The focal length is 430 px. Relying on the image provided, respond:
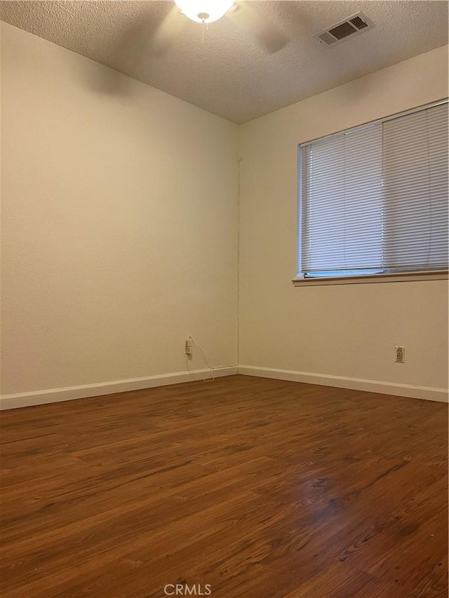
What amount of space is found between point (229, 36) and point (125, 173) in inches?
46.9

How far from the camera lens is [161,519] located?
1.21 meters

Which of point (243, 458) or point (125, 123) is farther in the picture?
point (125, 123)

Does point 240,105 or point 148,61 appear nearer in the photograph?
point 148,61

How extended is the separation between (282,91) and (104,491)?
3.32 meters

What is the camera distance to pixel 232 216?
4.18 metres

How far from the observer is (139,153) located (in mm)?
3412

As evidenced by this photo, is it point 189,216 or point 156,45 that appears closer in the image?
point 156,45

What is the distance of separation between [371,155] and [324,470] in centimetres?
257

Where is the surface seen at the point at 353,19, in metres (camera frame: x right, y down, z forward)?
(0.79, -1.71, 2.66)

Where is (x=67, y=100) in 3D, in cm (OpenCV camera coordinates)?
(-108, -137, 299)

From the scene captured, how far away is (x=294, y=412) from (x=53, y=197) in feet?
6.82

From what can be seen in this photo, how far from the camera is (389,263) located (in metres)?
3.20

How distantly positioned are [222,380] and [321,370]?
2.83 ft

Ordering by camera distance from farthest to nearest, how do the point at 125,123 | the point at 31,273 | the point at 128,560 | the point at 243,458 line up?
the point at 125,123 → the point at 31,273 → the point at 243,458 → the point at 128,560

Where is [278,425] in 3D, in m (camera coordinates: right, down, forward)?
(0.27, 0.65, 2.22)

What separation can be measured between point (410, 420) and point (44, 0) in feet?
10.3

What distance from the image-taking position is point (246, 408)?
8.68 ft

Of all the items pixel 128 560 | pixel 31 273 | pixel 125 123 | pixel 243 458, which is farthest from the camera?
pixel 125 123

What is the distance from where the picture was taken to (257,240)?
4.08m

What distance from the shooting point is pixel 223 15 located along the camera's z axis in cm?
251

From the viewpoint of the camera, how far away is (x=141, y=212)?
11.2ft

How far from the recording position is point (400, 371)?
10.1ft
